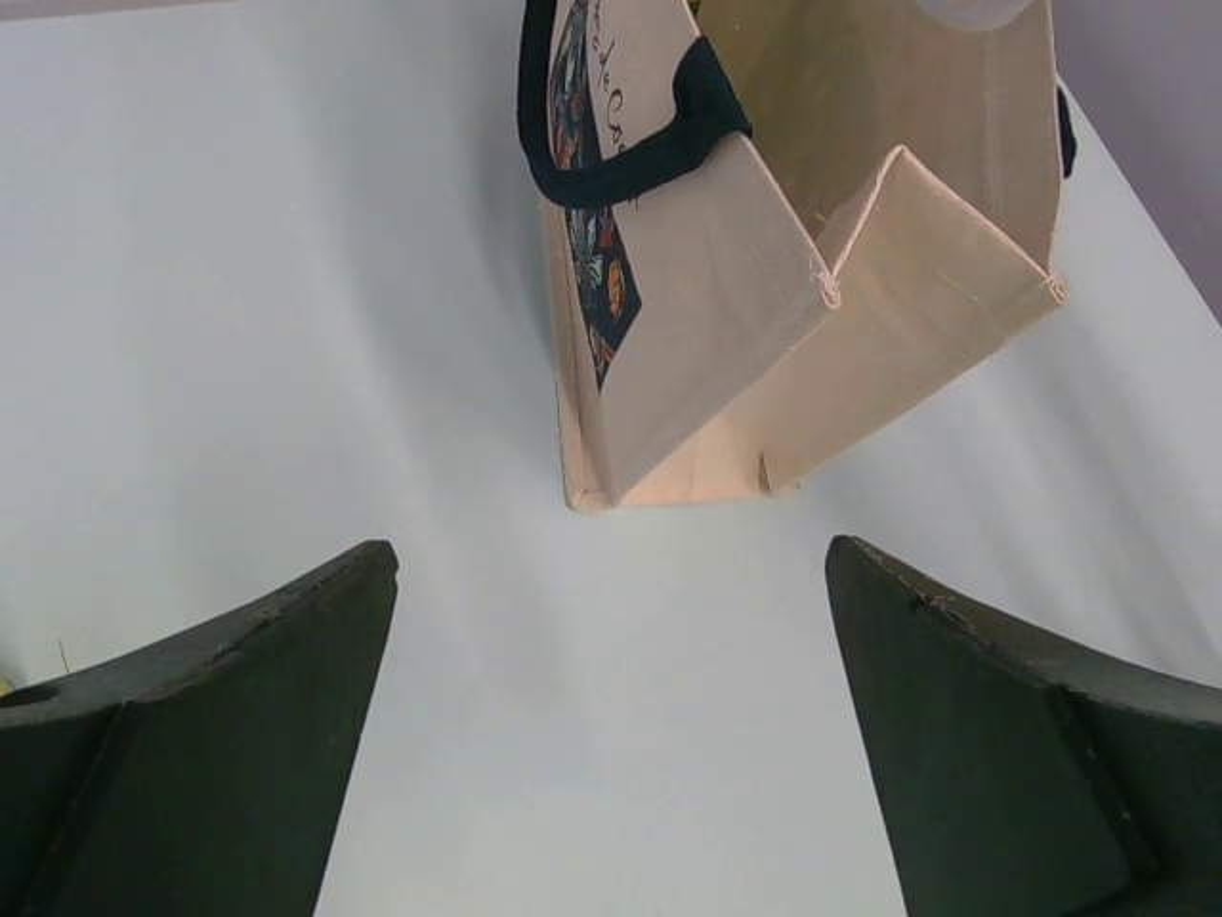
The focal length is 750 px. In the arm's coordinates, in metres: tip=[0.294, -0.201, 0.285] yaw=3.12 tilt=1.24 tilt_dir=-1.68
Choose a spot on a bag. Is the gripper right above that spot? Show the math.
Bag: at (766, 295)
Where the gripper would land: (491, 669)
Offset right in the picture ≈ 0.063 m
Offset up in the picture ≈ 0.097 m
Picture right, in the arm's axes = (cos(yaw), sin(yaw)) = (cos(3.12), sin(3.12)) = (-1.000, 0.022)
Picture up, in the arm's axes = (-sin(yaw), cos(yaw)) = (-0.022, -1.000)
Move = offset right × picture right + offset up × picture up = 0.063 × (-1.000, 0.022) + 0.097 × (-0.022, -1.000) = (-0.065, -0.096) m
Target = tip + move = (0.294, -0.201) + (-0.065, -0.096) = (0.229, -0.297) m
Length of the move = √((-0.065)² + (-0.096)²) = 0.116 m
Lined up (within 0.02 m)? 0.116 ≥ 0.02, so no
